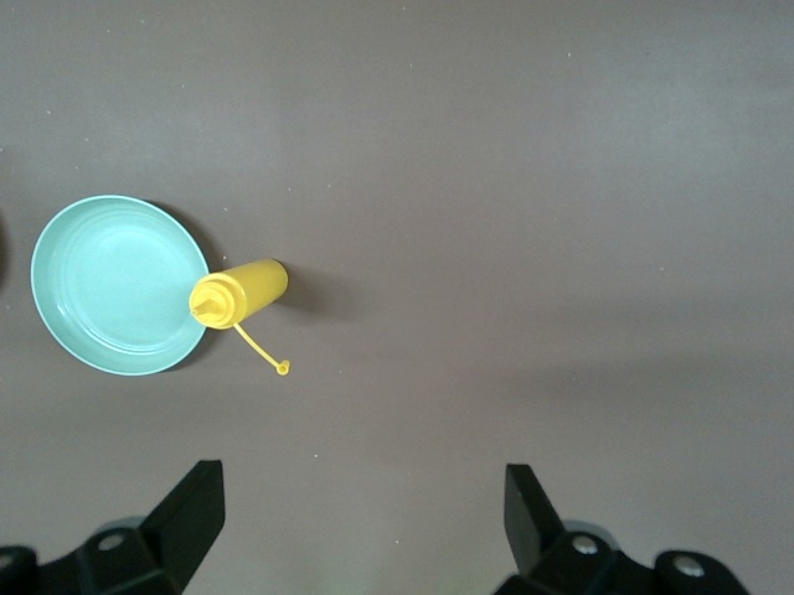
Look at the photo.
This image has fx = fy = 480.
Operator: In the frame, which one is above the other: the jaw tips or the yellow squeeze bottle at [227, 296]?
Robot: the yellow squeeze bottle at [227, 296]
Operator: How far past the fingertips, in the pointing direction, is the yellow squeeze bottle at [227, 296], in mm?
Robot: 227 mm
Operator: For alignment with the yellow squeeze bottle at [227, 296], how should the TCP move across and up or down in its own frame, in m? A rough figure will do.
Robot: 0.12 m left and 0.04 m up
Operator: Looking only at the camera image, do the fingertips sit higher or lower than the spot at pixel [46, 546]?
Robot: higher
